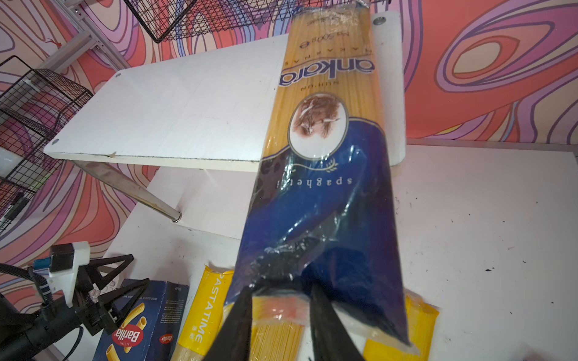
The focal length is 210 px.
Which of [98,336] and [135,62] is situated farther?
[135,62]

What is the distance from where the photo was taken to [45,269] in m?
0.297

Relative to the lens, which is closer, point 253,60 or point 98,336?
point 253,60

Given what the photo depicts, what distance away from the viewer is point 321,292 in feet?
0.284

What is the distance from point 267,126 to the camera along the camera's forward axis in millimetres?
188

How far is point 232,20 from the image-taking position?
46.5cm

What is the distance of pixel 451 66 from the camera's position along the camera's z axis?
16.46 inches

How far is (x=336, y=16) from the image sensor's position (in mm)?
206

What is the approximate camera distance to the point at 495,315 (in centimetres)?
35.0

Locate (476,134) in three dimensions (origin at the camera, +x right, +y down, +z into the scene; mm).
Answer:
(438, -102, 508)

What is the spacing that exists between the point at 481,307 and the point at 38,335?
70.8 centimetres

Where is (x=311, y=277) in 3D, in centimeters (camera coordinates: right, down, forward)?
(1.0, 4.0, 9.1)

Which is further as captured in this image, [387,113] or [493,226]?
[493,226]

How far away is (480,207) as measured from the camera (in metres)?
0.431

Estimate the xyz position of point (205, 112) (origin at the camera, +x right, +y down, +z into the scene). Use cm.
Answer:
(-9.6, -7.3, 22.9)

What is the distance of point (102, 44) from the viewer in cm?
58.9

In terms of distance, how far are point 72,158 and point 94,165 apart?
69 millimetres

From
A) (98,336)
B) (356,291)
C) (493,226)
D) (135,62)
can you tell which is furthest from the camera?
(135,62)

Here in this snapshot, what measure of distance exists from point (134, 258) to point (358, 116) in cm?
72.1

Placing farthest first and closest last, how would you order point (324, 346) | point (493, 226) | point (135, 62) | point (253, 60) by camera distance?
1. point (135, 62)
2. point (493, 226)
3. point (253, 60)
4. point (324, 346)

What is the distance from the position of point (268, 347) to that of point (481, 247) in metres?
0.428

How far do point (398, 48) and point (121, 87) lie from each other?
1.392ft

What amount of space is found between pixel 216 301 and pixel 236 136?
392mm
